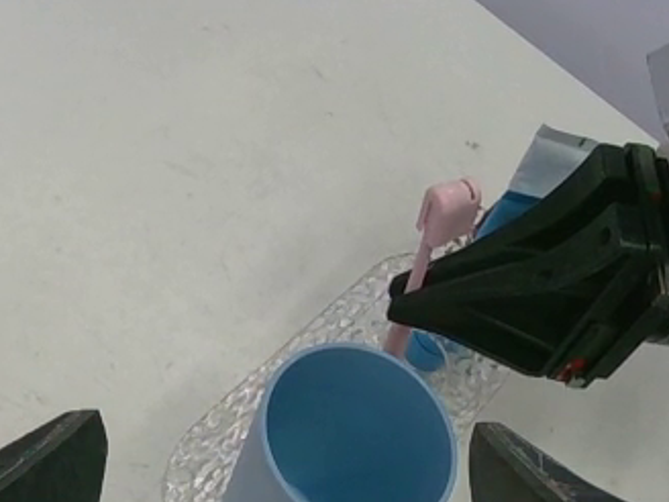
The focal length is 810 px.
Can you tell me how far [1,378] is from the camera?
0.41 meters

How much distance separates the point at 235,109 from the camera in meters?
0.60

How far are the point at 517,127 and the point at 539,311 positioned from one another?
38.2 centimetres

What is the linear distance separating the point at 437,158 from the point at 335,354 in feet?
1.10

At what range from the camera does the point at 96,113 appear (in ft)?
1.80

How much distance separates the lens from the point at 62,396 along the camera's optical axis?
421 mm

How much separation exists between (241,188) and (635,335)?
0.30 meters

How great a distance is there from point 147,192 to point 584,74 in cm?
49.4

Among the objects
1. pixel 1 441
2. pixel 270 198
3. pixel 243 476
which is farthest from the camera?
pixel 270 198

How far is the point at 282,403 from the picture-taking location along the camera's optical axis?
354 mm

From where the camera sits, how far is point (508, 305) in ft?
1.19

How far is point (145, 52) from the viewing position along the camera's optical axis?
59.9 centimetres

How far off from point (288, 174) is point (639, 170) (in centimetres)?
29.2

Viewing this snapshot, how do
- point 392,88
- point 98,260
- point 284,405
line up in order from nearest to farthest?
point 284,405 < point 98,260 < point 392,88

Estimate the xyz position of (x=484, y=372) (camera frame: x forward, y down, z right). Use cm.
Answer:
(53.4, 8.1, 10.0)

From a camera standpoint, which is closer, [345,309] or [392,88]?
[345,309]

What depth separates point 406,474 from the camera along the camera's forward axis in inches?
14.02

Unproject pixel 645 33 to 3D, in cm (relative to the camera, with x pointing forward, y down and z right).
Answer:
(77.5, -19.9, 28.8)

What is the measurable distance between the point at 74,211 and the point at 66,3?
0.624 feet

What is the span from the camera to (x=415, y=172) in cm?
63.1

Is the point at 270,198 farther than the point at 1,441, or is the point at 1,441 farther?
the point at 270,198

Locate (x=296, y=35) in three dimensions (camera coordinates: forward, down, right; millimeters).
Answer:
(675, -173, -31)

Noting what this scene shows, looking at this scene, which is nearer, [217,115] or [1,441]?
[1,441]
